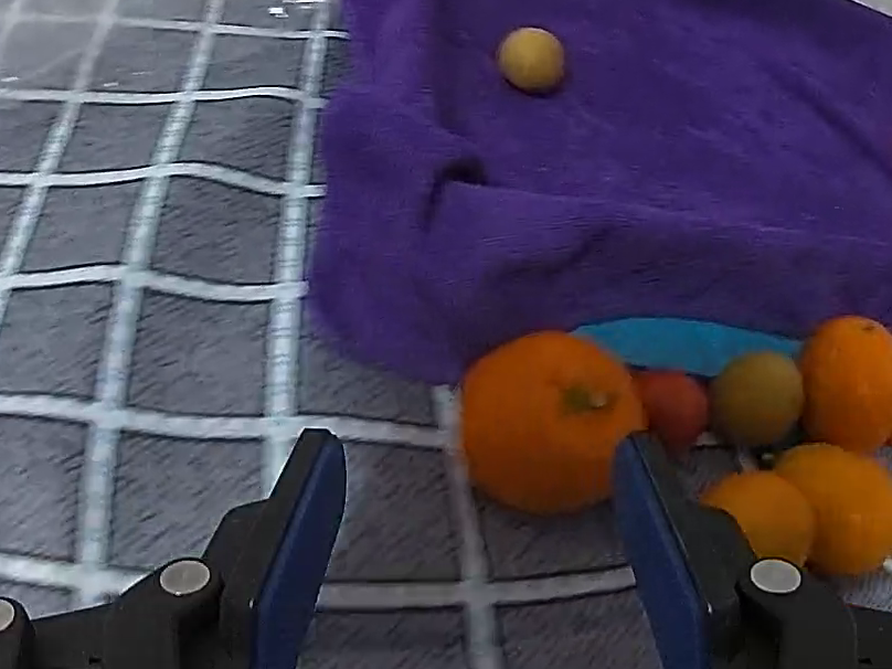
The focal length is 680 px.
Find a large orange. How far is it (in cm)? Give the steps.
Position in the image: (548, 406)
Endpoints: (460, 423), (645, 423)
Size in the image = 645 - 460 = 185 px
Actual size ≈ 4.0 cm
Distance from the camera = focal length × actual size / size in the image = 680 × 4.0 / 185 = 14.7 cm
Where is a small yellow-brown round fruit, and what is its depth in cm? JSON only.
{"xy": [756, 396], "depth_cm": 16.7}
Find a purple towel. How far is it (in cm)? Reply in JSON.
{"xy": [708, 168], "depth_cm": 24.4}
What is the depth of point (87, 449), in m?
0.13
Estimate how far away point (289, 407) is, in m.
0.15
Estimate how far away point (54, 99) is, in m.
0.20
